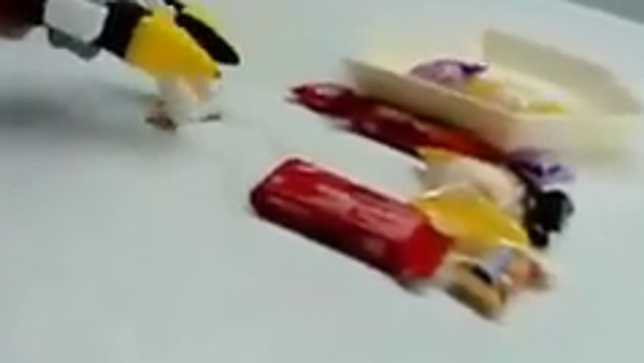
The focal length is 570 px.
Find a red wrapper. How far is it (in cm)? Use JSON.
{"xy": [317, 204], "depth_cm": 22.4}
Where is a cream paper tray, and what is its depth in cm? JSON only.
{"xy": [602, 123], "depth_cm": 27.9}
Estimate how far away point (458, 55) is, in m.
0.437
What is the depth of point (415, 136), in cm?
28.9
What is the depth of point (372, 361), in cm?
16.8
